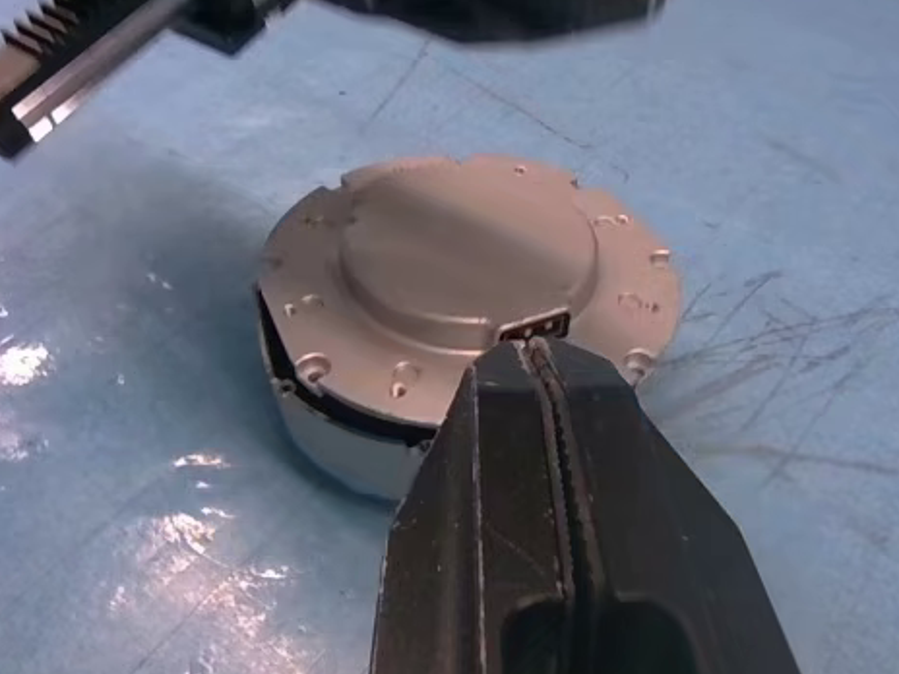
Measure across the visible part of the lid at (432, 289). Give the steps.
Real size ≈ 9.4 cm
Edge pixels: (273, 323), (662, 241)
Size in the image = √((662 − 273)² + (323 − 241)²) = 398 px
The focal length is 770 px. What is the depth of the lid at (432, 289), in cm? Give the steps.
Distance from the camera = focal length × real size / size in the image = 770 × 9.4 / 398 = 18.2 cm
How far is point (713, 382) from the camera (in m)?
0.208
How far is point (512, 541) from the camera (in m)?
0.062
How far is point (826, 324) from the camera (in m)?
0.220
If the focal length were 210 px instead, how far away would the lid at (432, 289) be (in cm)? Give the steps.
Distance from the camera = focal length × real size / size in the image = 210 × 9.4 / 398 = 5.0 cm
